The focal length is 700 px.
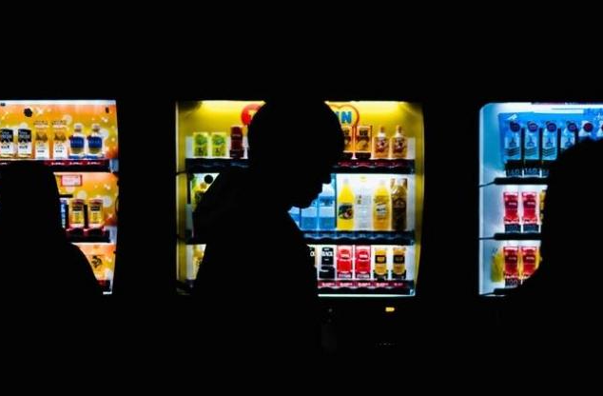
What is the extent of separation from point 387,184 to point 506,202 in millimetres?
617

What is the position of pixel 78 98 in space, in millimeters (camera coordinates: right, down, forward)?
(-1025, -457, 3226)

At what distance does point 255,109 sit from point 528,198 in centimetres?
147

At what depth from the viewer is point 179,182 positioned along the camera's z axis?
348 centimetres

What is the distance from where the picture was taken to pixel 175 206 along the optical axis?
10.6 feet

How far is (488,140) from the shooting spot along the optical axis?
3.56 m

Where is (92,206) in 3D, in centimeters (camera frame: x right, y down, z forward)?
(-108, 4, 361)

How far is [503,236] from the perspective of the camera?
3.28 metres

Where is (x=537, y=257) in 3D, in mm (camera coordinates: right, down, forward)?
(1224, 308, 3592)

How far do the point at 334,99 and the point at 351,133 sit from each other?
1.26 ft

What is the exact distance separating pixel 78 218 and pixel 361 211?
1.47 meters

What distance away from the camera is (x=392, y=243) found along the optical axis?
11.0 feet

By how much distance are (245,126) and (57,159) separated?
0.94 meters

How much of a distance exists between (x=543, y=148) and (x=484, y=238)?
585 millimetres

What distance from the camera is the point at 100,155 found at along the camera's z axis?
3.60 meters

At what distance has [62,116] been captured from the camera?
3.66 meters

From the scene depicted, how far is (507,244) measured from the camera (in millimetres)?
3602

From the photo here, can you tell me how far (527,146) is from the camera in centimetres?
352
